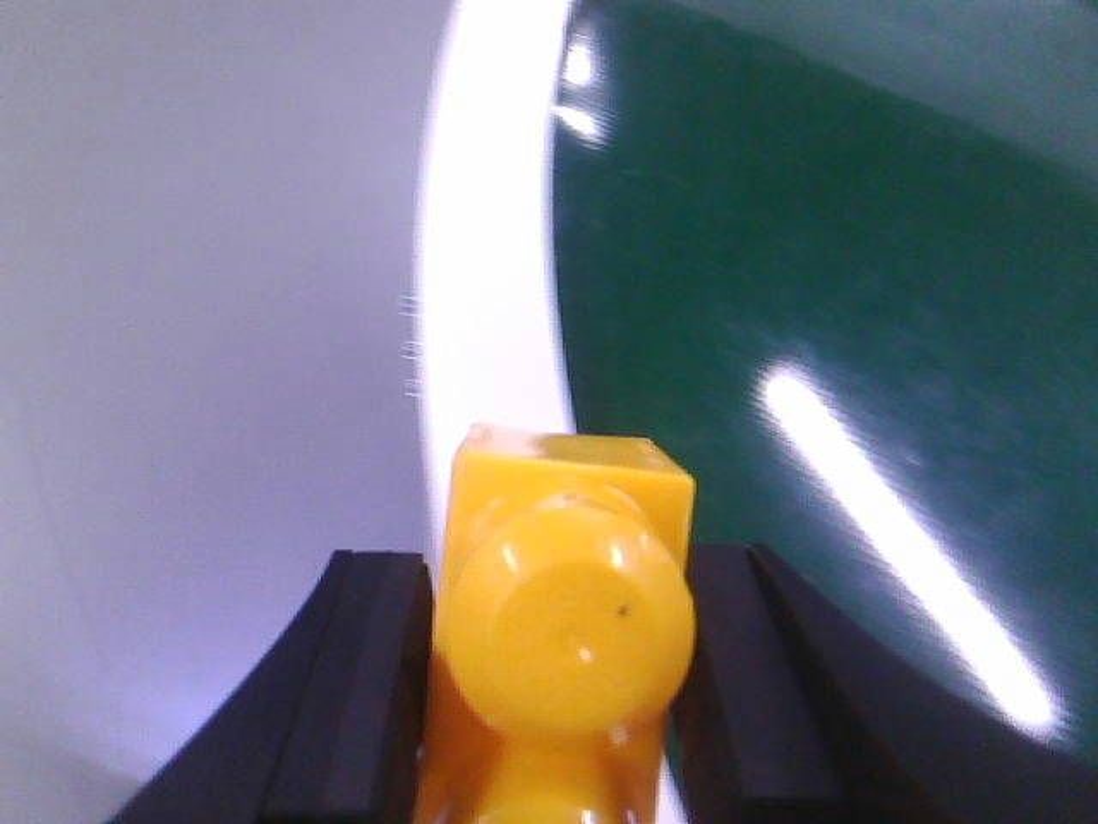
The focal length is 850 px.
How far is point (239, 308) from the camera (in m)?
1.297
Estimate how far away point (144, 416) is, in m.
1.235
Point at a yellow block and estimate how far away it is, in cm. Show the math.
Pixel: (567, 608)
Opposite edges: (435, 620), (691, 648)
Size in pixels = sqrt((691 - 435)^2 + (648 - 620)^2) = 258 px
Actual size ≈ 3.1 cm
Distance from the camera = focal length * actual size / size in pixels = 850 * 3.1 / 258 = 10.2 cm
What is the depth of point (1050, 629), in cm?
39.3
